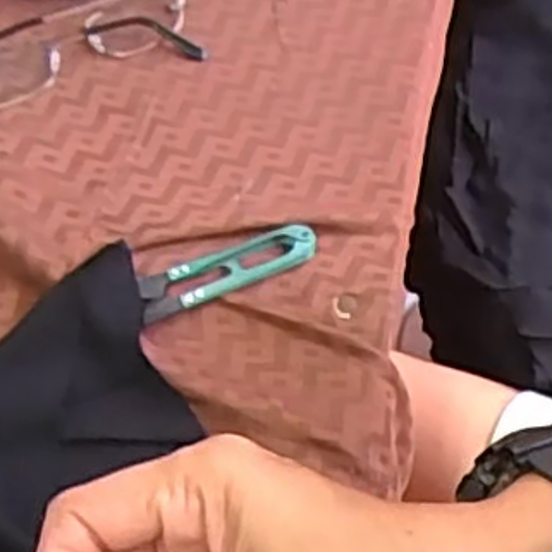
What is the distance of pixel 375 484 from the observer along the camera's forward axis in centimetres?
43.0

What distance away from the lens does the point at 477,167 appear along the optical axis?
26.57 inches

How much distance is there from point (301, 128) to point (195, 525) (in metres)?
0.30

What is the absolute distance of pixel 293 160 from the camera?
0.52m

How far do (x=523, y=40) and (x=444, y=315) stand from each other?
0.676 feet

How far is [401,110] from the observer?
525 millimetres

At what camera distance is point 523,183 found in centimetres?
65.4

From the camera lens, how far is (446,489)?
554mm

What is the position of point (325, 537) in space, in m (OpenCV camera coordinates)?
(0.013, 0.067, 0.256)

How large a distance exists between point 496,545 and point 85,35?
0.39m

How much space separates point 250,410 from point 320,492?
17.7cm

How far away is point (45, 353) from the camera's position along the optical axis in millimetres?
468

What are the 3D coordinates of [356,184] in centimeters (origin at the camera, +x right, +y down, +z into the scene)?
(4.0, -4.4, 50.7)

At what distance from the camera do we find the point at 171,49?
1.836 ft

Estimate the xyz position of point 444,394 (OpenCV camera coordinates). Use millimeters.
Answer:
(97, 68, 580)

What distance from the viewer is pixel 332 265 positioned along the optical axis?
485 mm

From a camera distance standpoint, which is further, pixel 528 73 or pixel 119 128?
pixel 528 73

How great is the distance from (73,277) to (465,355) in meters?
0.26
